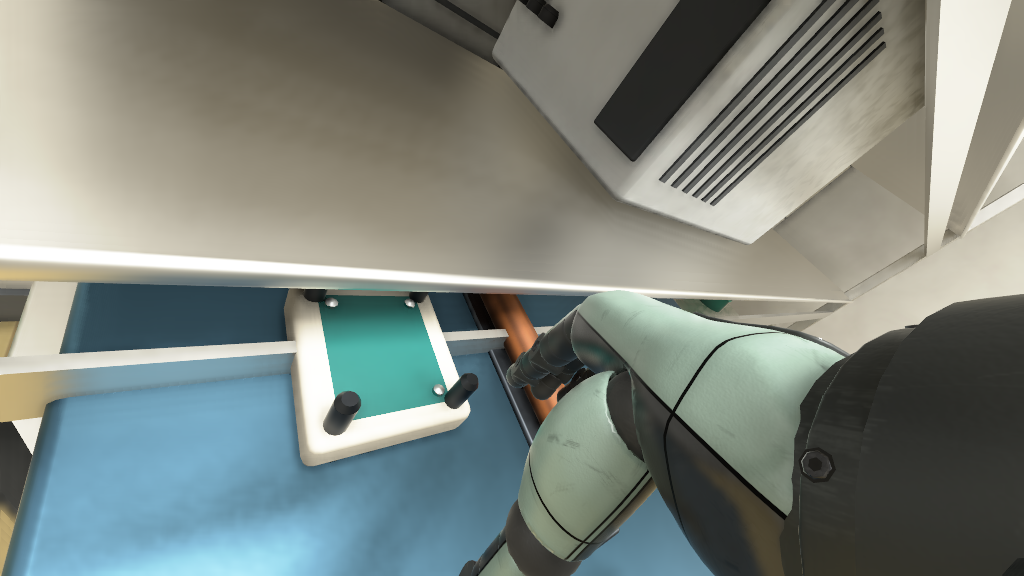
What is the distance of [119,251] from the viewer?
0.157 meters

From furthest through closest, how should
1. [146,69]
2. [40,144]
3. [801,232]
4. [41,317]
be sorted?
[801,232]
[41,317]
[146,69]
[40,144]

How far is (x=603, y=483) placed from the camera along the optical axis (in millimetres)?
81

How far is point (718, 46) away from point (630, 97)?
119 millimetres

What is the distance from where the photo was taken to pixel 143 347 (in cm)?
23.9

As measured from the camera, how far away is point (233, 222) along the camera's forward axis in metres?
0.197

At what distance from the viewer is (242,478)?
0.222 m

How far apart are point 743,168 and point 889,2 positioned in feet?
0.800

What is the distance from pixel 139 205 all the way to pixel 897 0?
31.67 inches

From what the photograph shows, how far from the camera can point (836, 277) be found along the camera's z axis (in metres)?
2.379

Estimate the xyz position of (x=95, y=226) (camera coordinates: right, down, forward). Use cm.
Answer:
(-18.3, -2.7, 15.8)

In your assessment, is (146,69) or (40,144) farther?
(146,69)

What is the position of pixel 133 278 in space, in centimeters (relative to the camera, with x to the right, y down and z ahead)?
(-16.9, -0.4, 16.1)

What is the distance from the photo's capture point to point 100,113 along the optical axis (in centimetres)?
19.8

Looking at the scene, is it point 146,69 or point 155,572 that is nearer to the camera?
point 155,572

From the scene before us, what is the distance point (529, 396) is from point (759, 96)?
50.6 cm

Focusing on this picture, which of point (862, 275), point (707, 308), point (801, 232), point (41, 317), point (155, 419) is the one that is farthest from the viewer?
point (801, 232)

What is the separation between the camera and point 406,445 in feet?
0.945

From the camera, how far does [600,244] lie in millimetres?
467

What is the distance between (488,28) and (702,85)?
56.8cm

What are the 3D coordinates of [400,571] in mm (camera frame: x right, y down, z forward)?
(-72, 184, 233)

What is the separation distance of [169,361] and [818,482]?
0.299 meters

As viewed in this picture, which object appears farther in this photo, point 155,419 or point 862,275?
point 862,275
